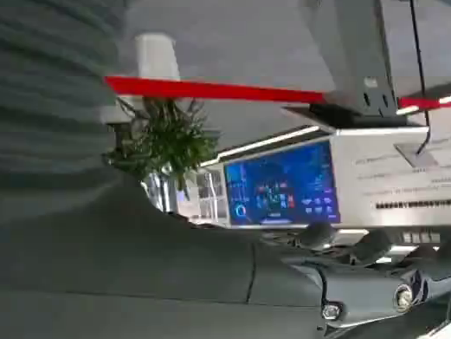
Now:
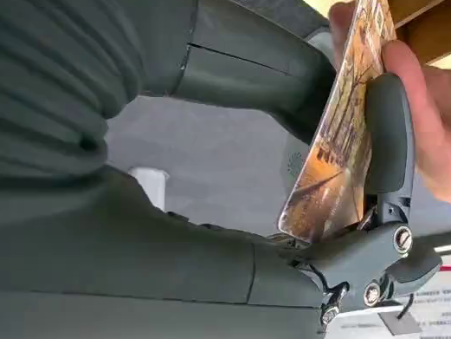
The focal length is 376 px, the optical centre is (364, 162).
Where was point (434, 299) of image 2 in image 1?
[443, 147]
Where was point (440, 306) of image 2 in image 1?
[448, 152]
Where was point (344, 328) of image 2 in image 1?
[361, 179]
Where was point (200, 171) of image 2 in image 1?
[205, 32]
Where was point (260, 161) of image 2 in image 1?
[265, 15]
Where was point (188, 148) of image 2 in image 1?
[190, 5]
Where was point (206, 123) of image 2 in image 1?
out of view
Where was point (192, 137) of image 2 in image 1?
out of view
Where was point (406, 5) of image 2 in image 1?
out of view
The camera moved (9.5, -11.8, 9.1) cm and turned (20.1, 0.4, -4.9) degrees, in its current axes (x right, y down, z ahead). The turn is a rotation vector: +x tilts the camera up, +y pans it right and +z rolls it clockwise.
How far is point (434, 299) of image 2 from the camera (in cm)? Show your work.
Same point in image 1: (443, 147)
Lens distortion: small
Without the rotation = (443, 147) rotated by (-20.1, -0.4, 4.9) degrees = (439, 290)
Shift in y = 290 − 299 = -9 px, too small to triangulate
Depth by eye ≈ 546.5 cm
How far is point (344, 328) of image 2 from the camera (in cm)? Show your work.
Same point in image 1: (361, 179)
Lens distortion: small
Without the rotation = (361, 179) rotated by (-20.1, -0.4, 4.9) degrees = (350, 319)
Shift in y = 319 − 328 = -9 px, too small to triangulate
Depth by eye ≈ 600.5 cm
